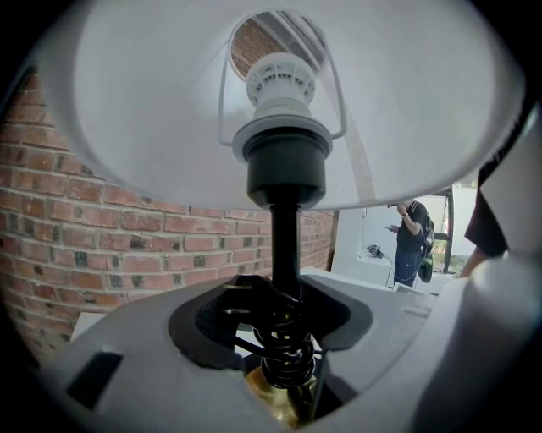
is the black stem at (284, 227) behind the surface at (220, 235) depth-wise
Return JSON.
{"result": false}
What's nearer the camera in this picture, the surface at (359, 216) or the surface at (242, 260)? Return JSON.
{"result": "surface at (242, 260)"}
what depth is the surface at (340, 229) at
Use cm. Roughly is fine. Return JSON.
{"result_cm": 129}
In this image, is the surface at (163, 220) over 50 centimetres away from the camera? Return JSON.
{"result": false}
How far away from the viewer does the surface at (192, 260) sit, in cm? Roughly is fine. Return JSON.
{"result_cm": 36}
Could you tell me how far apart the surface at (192, 260) and the black stem at (284, 227) really are, in cm? Roughly is fine. Return JSON.
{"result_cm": 40}
How far off is the surface at (195, 260) from whoever took this picture, in cm? Roughly is fine. Return JSON.
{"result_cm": 37}
